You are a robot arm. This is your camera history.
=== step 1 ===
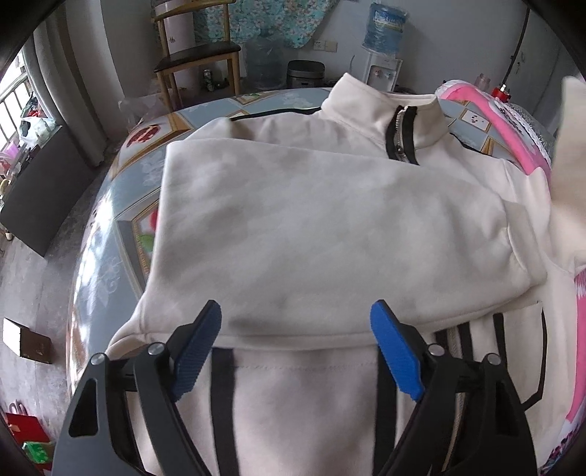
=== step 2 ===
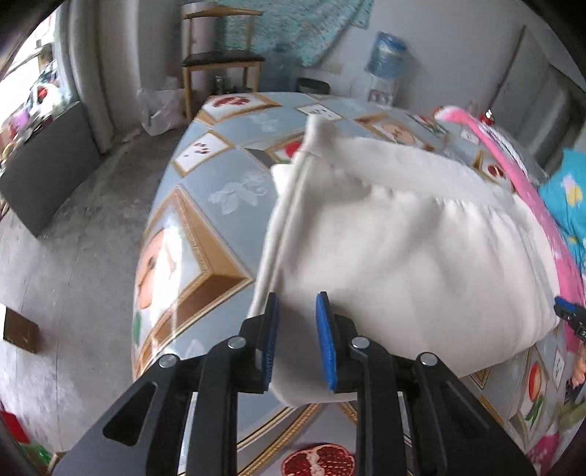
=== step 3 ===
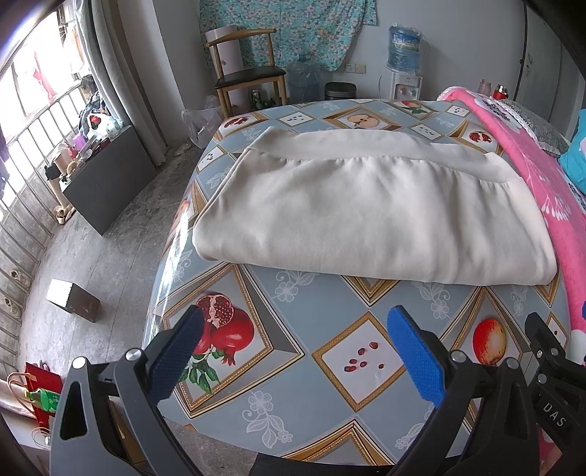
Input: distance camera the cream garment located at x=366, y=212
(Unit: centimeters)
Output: 22.0
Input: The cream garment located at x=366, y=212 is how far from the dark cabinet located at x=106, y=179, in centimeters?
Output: 131.8
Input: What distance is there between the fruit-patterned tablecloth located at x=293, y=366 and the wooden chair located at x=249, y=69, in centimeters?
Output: 156.5
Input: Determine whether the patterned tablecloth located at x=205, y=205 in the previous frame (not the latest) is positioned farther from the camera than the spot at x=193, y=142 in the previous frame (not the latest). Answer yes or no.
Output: no
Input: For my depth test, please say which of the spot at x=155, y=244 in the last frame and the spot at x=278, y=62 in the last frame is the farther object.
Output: spot at x=278, y=62 in the last frame
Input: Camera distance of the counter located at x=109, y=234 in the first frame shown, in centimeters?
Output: 16.5
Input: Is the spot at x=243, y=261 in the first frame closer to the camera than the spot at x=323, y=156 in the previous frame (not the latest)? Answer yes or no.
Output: yes
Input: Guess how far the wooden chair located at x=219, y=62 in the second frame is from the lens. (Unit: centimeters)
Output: 73.4
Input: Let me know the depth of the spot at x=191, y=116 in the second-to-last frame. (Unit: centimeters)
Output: 93.8
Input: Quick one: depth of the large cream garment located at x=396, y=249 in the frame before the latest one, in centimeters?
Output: 14.2
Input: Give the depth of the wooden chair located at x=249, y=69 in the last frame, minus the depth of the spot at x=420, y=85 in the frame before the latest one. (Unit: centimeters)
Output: -23.0
